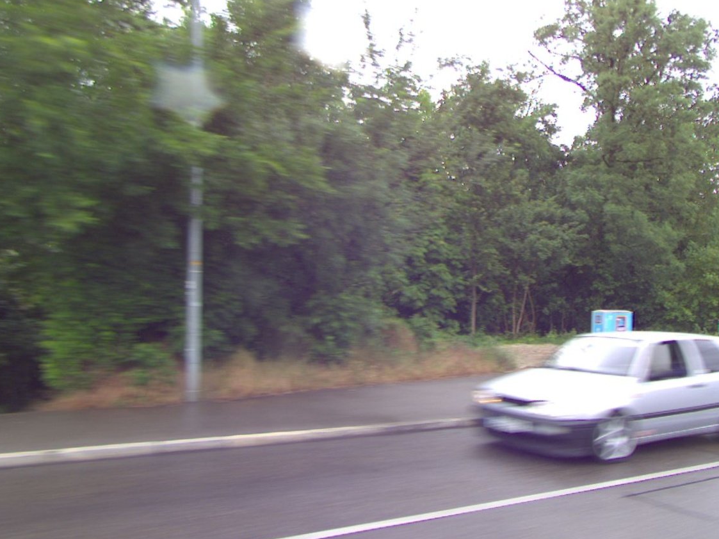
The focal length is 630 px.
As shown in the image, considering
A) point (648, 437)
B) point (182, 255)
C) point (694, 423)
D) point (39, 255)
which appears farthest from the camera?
point (182, 255)

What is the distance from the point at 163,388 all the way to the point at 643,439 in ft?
22.5

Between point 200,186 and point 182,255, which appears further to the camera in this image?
point 182,255

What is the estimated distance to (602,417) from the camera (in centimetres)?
677

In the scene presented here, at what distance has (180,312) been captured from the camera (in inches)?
413

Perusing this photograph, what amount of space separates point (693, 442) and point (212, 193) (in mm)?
7551

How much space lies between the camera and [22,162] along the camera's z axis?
8.68 m

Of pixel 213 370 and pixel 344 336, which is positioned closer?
pixel 213 370

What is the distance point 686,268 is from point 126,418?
962 inches

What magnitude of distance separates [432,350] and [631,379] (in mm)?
6618

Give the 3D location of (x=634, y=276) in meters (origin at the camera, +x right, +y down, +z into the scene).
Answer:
(11.73, 0.31, 26.56)

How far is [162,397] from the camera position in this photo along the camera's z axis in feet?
31.2

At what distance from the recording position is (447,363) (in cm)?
1332

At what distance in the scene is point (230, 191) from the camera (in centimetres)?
1014

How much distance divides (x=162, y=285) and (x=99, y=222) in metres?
1.33

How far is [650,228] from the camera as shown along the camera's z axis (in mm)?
25041

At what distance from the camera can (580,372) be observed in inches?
292

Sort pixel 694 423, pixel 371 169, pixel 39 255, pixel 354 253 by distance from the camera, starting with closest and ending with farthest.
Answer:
1. pixel 694 423
2. pixel 39 255
3. pixel 371 169
4. pixel 354 253

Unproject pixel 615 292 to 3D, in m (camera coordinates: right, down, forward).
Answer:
(11.38, 0.97, 27.64)

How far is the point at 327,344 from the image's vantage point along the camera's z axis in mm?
12192

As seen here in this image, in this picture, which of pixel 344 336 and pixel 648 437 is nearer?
pixel 648 437

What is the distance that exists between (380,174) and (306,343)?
3683mm

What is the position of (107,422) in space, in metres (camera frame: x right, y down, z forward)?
(-3.92, 2.30, 9.80)
